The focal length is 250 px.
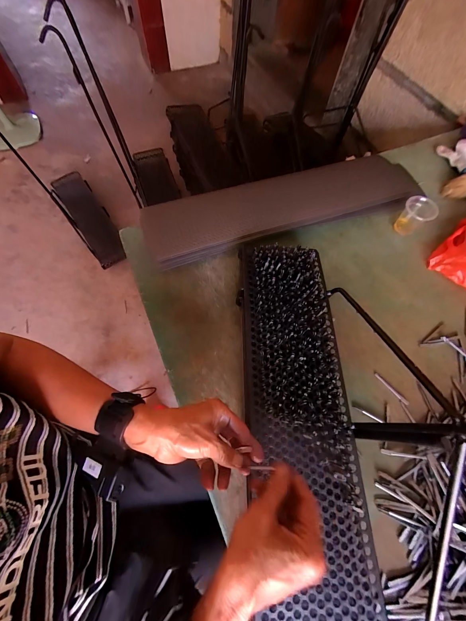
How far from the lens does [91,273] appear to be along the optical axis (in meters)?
1.13

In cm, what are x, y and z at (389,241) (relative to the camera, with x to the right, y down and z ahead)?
(36.3, -16.1, 58.4)

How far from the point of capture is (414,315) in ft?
1.66

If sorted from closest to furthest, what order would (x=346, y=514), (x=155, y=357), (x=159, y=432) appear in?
(x=159, y=432) → (x=346, y=514) → (x=155, y=357)

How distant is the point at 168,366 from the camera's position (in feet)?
1.43

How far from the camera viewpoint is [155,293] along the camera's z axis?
48.6cm

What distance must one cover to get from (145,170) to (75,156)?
17.72 inches

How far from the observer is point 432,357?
0.47 meters

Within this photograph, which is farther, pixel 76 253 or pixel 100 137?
pixel 100 137

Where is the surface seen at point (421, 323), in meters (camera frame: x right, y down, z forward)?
(0.373, 0.026, 0.499)

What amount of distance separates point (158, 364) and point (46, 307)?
1.735 ft

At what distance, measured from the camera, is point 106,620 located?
314 millimetres

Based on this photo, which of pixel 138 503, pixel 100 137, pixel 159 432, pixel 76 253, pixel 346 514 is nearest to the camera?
pixel 159 432

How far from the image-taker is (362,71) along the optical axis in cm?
110.0

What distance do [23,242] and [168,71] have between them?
135.9 cm

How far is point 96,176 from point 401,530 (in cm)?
180.9

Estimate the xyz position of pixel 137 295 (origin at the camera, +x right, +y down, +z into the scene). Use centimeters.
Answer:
(-41.8, -6.5, 110.5)

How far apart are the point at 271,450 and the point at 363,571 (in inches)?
6.16

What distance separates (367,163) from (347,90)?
887mm

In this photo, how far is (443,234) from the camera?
610 mm

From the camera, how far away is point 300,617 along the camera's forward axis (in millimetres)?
268

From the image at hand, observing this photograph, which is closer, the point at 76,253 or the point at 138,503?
the point at 138,503

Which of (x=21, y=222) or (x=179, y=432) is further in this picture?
(x=21, y=222)
